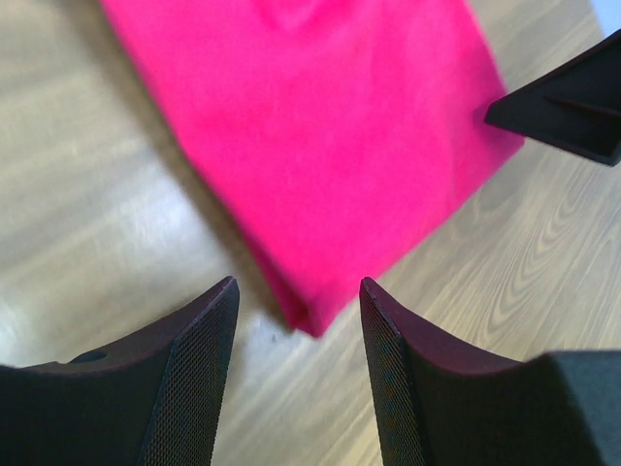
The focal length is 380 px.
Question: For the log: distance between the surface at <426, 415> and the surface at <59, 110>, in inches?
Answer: 6.5 in

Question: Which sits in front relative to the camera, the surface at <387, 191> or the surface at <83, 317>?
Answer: The surface at <83, 317>

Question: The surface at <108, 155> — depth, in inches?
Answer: 6.0 in

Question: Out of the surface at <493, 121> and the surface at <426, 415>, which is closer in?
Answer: The surface at <426, 415>

